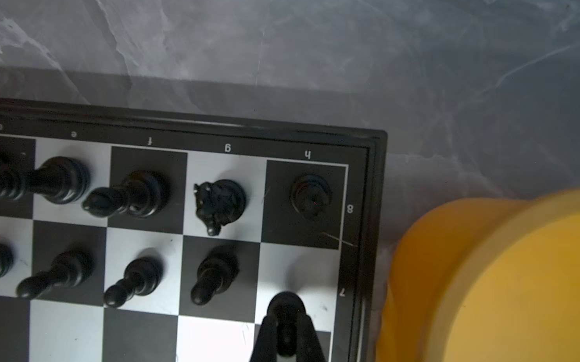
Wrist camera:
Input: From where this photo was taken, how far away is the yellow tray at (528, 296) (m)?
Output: About 0.133 meters.
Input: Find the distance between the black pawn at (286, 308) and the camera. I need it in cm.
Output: About 10.0 centimeters.
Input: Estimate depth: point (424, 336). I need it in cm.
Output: About 7.4 centimeters.
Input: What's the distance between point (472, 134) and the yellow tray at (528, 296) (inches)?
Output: About 3.2 inches.
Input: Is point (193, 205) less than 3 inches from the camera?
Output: No.
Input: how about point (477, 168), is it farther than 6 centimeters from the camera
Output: Yes.
